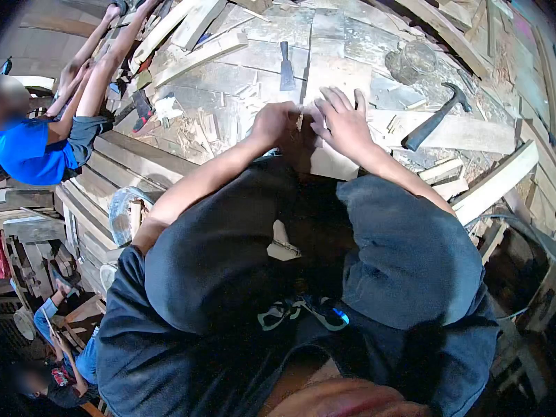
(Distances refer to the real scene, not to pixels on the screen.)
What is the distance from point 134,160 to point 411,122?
90.6cm

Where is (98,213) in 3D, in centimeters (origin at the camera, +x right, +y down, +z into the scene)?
(-86.7, 2.8, 75.4)

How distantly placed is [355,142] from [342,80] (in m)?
0.16

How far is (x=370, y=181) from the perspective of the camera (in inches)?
13.55

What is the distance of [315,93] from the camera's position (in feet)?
1.33

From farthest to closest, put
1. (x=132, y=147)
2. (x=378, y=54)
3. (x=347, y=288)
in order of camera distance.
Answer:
(x=132, y=147) → (x=378, y=54) → (x=347, y=288)

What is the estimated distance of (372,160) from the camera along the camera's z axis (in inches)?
13.56

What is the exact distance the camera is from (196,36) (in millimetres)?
553

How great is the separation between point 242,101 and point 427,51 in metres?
0.66

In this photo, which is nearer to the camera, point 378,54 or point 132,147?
point 378,54

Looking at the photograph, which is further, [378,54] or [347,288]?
[378,54]

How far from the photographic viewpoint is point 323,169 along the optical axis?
449 millimetres

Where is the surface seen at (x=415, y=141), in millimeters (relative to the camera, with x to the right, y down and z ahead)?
(377, -183, 473)

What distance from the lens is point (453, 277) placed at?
128 millimetres

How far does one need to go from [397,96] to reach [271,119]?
0.43 metres

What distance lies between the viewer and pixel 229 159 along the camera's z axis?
1.120 feet

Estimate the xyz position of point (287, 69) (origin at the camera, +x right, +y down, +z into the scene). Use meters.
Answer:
(0.027, -0.421, 0.544)

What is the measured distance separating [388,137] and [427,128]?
0.424 feet

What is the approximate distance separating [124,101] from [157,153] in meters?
0.40

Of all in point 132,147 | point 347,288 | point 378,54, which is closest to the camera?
point 347,288

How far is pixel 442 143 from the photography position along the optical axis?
0.50m

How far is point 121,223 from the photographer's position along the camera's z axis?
1.706ft
